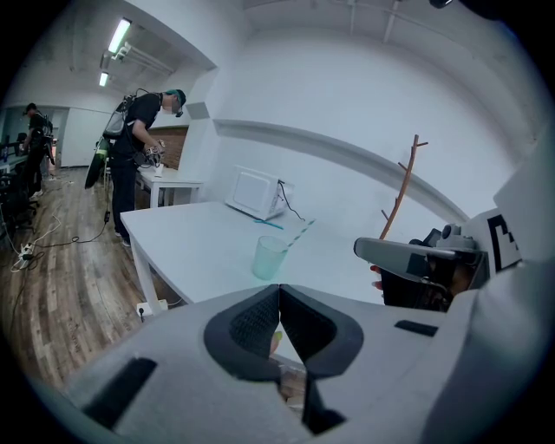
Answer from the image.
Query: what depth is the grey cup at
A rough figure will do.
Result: There isn't a grey cup in this view.
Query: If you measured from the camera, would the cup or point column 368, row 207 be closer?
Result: The cup.
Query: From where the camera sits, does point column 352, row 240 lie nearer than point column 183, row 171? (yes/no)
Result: Yes.
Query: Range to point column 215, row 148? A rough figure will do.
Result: Approx. 139 cm.
